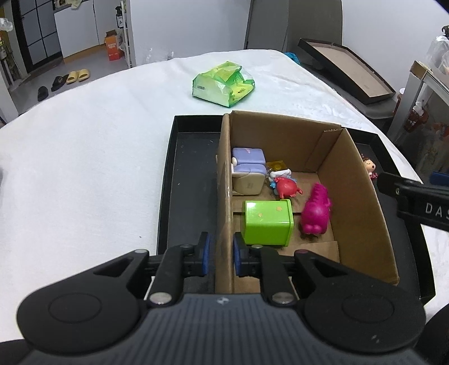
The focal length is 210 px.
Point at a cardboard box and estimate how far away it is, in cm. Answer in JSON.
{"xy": [114, 53], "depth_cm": 148.6}
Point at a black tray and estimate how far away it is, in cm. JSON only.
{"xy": [187, 212], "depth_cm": 25.1}
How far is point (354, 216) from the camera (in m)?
0.198
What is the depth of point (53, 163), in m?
0.284
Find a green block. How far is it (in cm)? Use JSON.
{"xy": [267, 223], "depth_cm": 19.7}
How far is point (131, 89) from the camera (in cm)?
42.3
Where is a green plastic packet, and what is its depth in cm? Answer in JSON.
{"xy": [225, 84], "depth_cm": 36.7}
